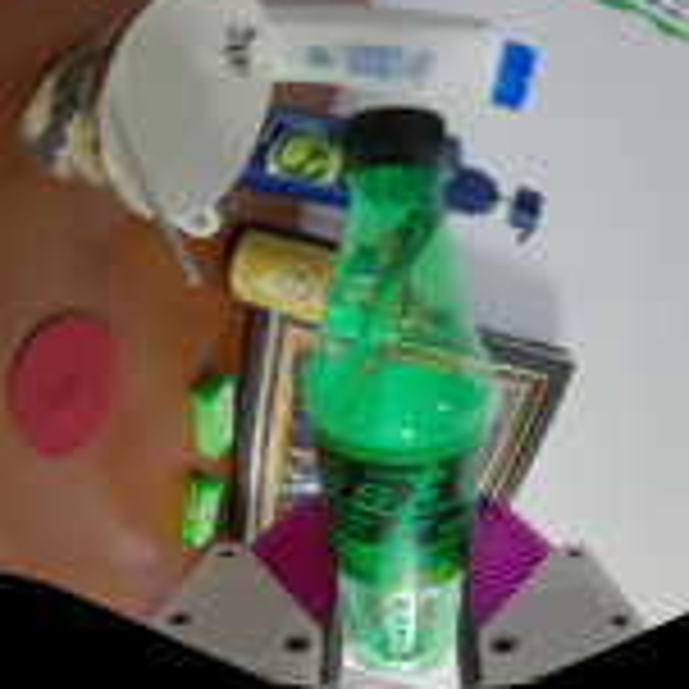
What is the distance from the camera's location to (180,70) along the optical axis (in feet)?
0.432

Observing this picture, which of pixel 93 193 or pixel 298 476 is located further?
pixel 298 476

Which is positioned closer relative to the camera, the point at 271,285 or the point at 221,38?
the point at 221,38

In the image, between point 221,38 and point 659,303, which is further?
point 659,303

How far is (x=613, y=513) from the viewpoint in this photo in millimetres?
472

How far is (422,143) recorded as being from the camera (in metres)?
0.086

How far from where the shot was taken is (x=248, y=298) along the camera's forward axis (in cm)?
33.9

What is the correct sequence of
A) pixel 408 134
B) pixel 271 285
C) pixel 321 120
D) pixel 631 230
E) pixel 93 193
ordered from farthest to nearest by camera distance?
pixel 631 230
pixel 271 285
pixel 321 120
pixel 93 193
pixel 408 134

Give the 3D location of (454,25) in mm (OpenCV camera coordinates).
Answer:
(59, -198, 180)

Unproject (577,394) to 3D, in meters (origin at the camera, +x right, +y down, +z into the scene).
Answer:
(0.292, 0.066, 0.443)

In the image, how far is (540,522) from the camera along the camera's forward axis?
0.508 meters

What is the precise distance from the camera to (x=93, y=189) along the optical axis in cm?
17.4

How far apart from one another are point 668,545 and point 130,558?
2.634 ft

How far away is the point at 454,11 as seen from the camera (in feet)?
1.131

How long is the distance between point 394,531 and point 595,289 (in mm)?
430

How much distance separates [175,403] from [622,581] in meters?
0.780

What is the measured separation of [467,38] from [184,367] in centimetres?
33.0

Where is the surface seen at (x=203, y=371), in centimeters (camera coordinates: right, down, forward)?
(-13.6, 2.6, 36.5)

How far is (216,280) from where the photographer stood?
34.2cm

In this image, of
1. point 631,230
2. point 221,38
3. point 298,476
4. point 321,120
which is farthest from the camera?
point 298,476

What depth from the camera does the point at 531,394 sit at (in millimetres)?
405

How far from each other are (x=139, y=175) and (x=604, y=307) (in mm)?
479

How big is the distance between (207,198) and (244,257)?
0.179 m
